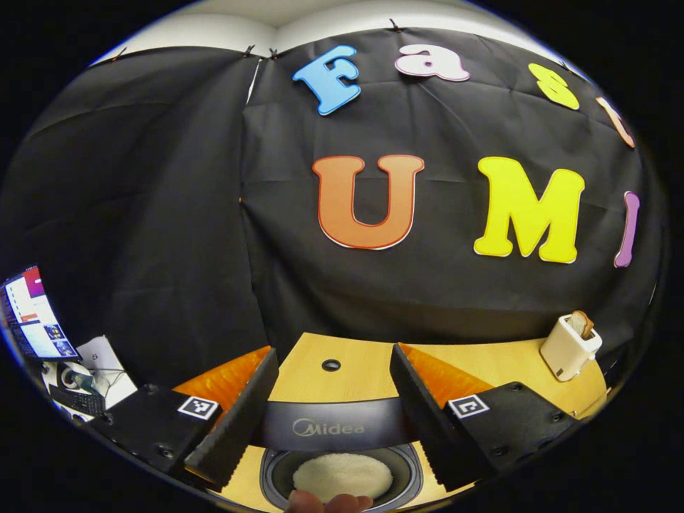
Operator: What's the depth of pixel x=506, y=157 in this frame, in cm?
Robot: 37.7
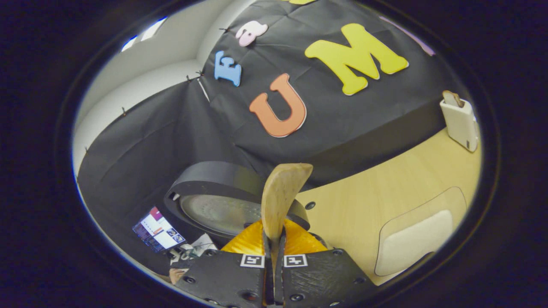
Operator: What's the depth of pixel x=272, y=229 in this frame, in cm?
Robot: 10.1
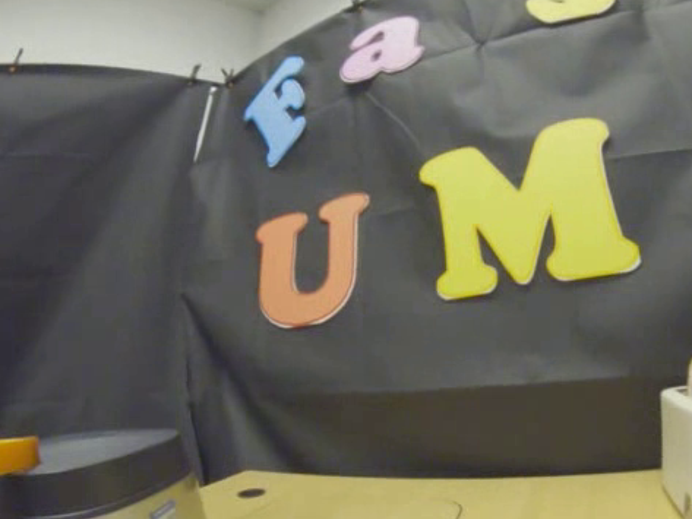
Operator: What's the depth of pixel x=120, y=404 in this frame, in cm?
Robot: 109.6
